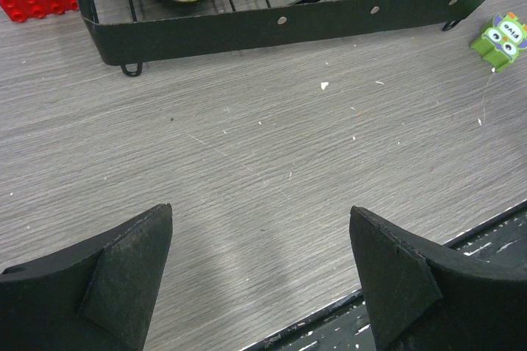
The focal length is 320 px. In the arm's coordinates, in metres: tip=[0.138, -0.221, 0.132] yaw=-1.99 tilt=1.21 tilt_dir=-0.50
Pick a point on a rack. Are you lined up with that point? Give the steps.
Rack: pixel (236, 27)
Going straight down, the gripper lands at: (228, 246)
Offset right in the picture ≈ -0.007 m, after correcting for the viewing angle (in raw pixels, the point is right of the landing spot)
Offset up in the picture ≈ 0.171 m
Picture right, in the arm's axes = (cos(yaw), sin(yaw)) = (cos(-1.99), sin(-1.99)) = (-0.407, -0.913)
Picture up, in the arm's axes = (-sin(yaw), cos(yaw)) = (0.913, -0.407)
Move = offset right × picture right + offset up × picture up = -0.007 × (-0.407, -0.913) + 0.171 × (0.913, -0.407) = (0.159, -0.063) m
New position = tip + move = (0.138, -0.221) + (0.159, -0.063) = (0.297, -0.284) m
Distance to move = √(0.159² + (-0.063)²) = 0.171 m
Lined up (within 0.02 m)? 0.171 ≥ 0.02, so no
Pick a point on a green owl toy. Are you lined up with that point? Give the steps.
Green owl toy: pixel (503, 40)
Going straight down, the gripper lands at: (228, 246)
Offset right in the picture ≈ 0.310 m
Offset up in the picture ≈ 0.241 m
Picture right, in the arm's axes = (cos(yaw), sin(yaw)) = (cos(-1.99), sin(-1.99)) = (-0.407, -0.913)
Picture up, in the arm's axes = (-sin(yaw), cos(yaw)) = (0.913, -0.407)
Move = offset right × picture right + offset up × picture up = 0.310 × (-0.407, -0.913) + 0.241 × (0.913, -0.407) = (0.094, -0.381) m
New position = tip + move = (0.138, -0.221) + (0.094, -0.381) = (0.232, -0.602) m
Distance to move = √(0.094² + (-0.381)²) = 0.392 m
Lined up (within 0.02 m)? 0.392 ≥ 0.02, so no
